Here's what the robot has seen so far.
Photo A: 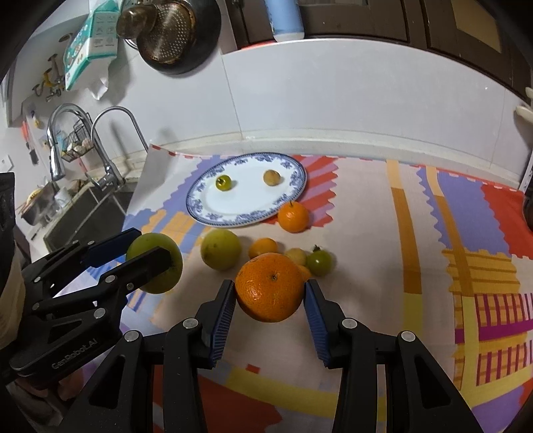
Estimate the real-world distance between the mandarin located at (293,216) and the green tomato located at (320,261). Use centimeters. About 7.0 cm
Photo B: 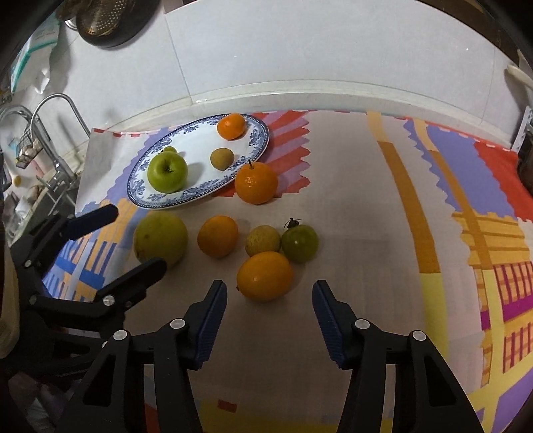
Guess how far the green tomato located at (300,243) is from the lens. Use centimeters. About 14.0 cm
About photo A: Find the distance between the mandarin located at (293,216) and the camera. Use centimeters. About 25.3 cm
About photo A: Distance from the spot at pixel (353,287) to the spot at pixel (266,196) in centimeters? About 19.8 cm
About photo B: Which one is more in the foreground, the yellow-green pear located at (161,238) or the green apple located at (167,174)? The yellow-green pear
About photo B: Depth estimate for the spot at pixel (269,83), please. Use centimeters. About 27.7 cm
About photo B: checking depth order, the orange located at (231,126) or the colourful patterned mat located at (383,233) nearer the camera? The colourful patterned mat
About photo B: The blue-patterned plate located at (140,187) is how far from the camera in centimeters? About 23.6 cm
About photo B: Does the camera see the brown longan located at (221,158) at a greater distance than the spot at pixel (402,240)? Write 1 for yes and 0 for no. 1
